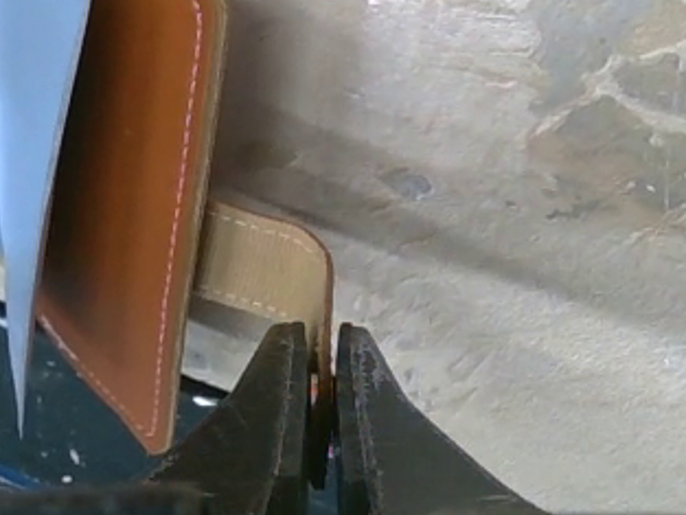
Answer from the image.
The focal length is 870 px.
Query: What's the distance to point (193, 36) from the camera position?
[A] 0.132 m
[B] 0.213 m
Result: [A] 0.132 m
Query: Tell me how far into the scene point (325, 242) sits, measured from the camera.
[A] 0.180 m
[B] 0.331 m
[C] 0.098 m
Result: [A] 0.180 m
Query: What's the camera depth reading for point (682, 314)?
[A] 0.074 m
[B] 0.158 m
Result: [B] 0.158 m
